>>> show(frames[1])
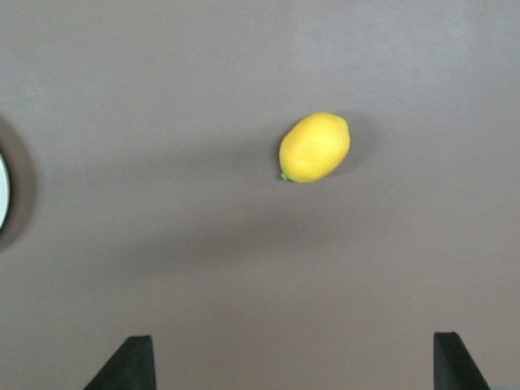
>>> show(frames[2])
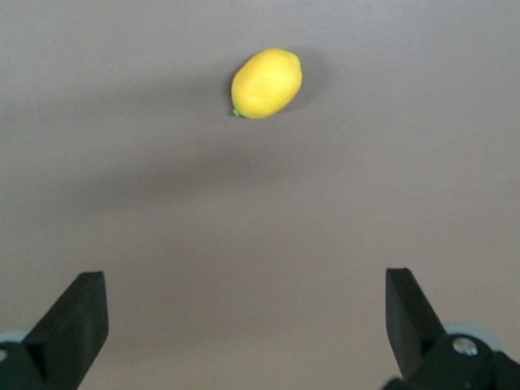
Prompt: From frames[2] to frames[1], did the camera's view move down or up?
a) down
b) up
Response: b

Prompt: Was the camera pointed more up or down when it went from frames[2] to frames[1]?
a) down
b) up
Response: b

